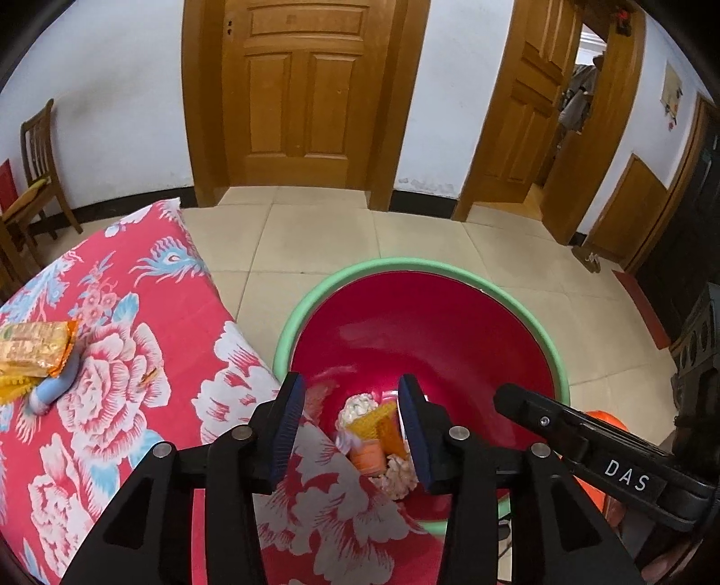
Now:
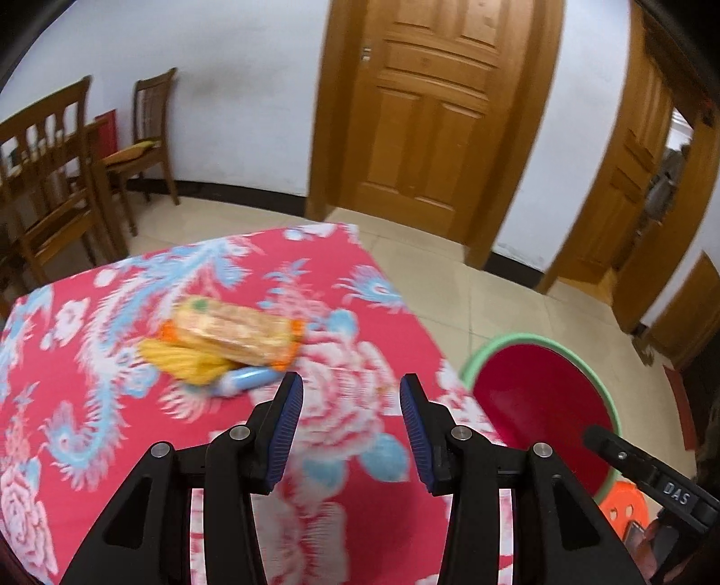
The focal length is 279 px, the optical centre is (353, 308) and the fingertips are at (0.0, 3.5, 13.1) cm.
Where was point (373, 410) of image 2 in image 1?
[139, 403]
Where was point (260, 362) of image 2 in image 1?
[45, 372]
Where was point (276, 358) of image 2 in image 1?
[52, 365]
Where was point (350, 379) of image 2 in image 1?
[123, 371]
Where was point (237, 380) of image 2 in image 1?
[38, 394]
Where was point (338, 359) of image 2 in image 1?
[116, 350]
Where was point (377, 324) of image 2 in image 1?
[160, 299]
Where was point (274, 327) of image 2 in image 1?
[52, 334]
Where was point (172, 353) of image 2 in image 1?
out of view
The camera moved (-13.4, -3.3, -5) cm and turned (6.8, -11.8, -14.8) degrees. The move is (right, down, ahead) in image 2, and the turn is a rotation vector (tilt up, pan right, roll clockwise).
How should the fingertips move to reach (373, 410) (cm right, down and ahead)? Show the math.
Same point in image 1: (139, 403)
Lens distortion: too large to triangulate
Depth ~ 20.0 cm
Right of the camera ~ 1.5 cm
Down from the camera ~ 7.7 cm
From the fingertips = (right, down, depth) - fingertips = (1.5, 7.7, 20.0) - (0.0, 3.5, 13.1) = (1.5, 4.2, 6.9) cm
Would the fingertips close on that exact spot? no
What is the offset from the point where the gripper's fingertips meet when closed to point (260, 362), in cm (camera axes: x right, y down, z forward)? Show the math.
Same point in image 1: (45, 372)
Lens distortion: too large to triangulate
Depth ~ 18.4 cm
Right of the camera ~ -6.5 cm
Down from the camera ~ 3.8 cm
From the fingertips = (right, down, depth) - fingertips = (-6.5, 3.8, 18.4) - (0.0, 3.5, 13.1) = (-6.5, 0.3, 5.3) cm
Would the fingertips close on that exact spot? no
